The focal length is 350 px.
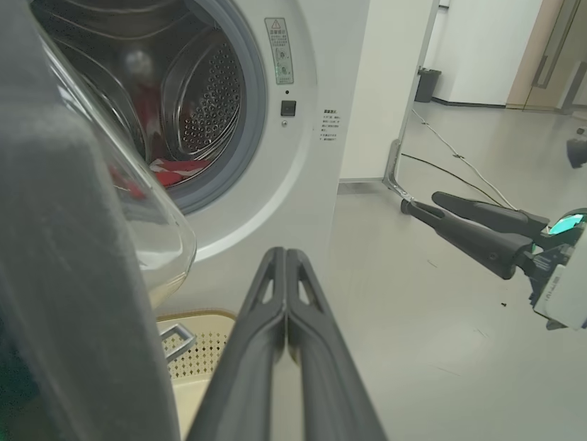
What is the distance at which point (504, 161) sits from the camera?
1.86 meters

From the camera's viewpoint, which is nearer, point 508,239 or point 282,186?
point 508,239

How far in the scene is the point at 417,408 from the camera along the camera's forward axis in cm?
59.7

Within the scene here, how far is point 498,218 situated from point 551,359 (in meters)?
0.70

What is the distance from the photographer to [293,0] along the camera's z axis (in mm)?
381

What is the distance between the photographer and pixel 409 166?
165.1 centimetres

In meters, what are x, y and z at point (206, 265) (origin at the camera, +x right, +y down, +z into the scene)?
(-0.131, 0.069, 0.528)

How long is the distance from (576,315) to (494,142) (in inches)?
92.83

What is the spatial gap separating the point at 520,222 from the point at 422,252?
2.744ft

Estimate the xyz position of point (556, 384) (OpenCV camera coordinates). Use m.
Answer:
(0.503, 0.314, 0.667)

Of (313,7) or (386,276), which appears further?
(386,276)

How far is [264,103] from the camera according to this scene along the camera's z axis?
444 mm

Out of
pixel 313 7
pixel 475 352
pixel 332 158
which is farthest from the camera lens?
pixel 475 352

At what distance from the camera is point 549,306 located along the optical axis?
0.17m

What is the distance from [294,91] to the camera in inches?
17.72

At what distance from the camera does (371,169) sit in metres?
1.28

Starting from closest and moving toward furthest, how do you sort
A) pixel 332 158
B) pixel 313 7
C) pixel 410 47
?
pixel 313 7, pixel 332 158, pixel 410 47

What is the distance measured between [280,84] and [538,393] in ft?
2.34

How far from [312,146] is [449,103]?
3.02 m

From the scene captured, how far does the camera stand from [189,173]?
1.722 feet

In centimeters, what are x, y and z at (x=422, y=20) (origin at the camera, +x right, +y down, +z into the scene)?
(39.1, -60.3, 101.2)

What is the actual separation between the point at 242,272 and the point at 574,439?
2.005ft

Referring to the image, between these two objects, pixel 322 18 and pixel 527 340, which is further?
pixel 527 340
